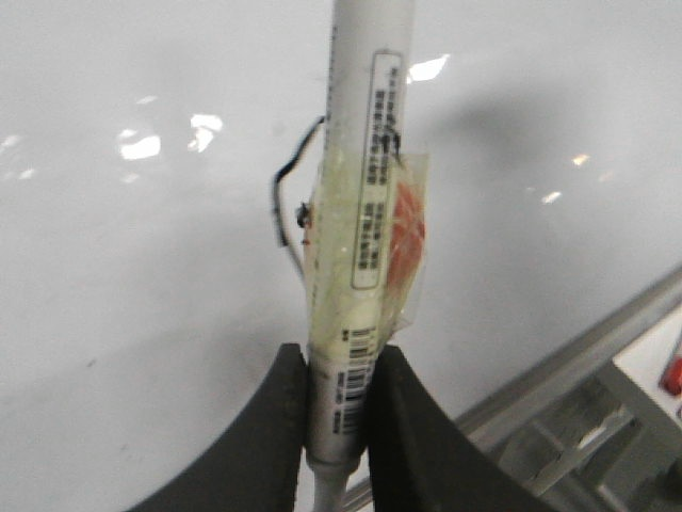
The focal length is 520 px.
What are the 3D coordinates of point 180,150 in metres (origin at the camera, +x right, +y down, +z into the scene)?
(-0.048, -0.025, 0.158)

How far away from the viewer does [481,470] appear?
0.234 feet

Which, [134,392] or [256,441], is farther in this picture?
[134,392]

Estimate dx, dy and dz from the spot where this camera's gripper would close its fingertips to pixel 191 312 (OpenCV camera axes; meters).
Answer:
(-0.046, -0.009, 0.045)

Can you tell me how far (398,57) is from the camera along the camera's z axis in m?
0.09

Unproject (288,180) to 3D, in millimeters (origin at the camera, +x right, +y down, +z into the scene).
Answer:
(-18, -18, 176)

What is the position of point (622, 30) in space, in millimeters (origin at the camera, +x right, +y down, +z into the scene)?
(141, -102, 265)

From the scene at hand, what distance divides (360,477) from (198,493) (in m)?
0.15

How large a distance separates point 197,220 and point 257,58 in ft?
0.18

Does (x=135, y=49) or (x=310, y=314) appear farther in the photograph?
(x=135, y=49)

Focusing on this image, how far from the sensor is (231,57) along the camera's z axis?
16.5cm

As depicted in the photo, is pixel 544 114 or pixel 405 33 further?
pixel 544 114

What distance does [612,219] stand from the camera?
267 mm

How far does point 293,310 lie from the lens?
179mm

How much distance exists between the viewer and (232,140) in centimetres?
16.6

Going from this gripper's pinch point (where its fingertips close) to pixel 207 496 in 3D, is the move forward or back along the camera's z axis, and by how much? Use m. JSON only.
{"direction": "back", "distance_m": 0.055}

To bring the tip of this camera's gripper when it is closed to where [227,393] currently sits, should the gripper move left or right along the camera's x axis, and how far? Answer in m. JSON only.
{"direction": "left", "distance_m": 0.036}

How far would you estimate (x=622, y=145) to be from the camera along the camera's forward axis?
0.27 meters

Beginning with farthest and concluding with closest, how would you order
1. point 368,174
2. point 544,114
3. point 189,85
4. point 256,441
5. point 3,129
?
point 544,114, point 189,85, point 3,129, point 368,174, point 256,441

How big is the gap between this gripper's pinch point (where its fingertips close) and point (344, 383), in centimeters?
0.8

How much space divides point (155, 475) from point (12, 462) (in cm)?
3.9

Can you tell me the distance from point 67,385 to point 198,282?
0.145 ft

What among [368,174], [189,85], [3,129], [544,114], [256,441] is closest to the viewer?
[256,441]

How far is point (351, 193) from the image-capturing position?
0.10m

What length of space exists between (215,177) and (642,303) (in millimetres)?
238

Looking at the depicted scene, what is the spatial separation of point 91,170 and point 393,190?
0.300ft

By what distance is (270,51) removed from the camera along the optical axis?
172mm
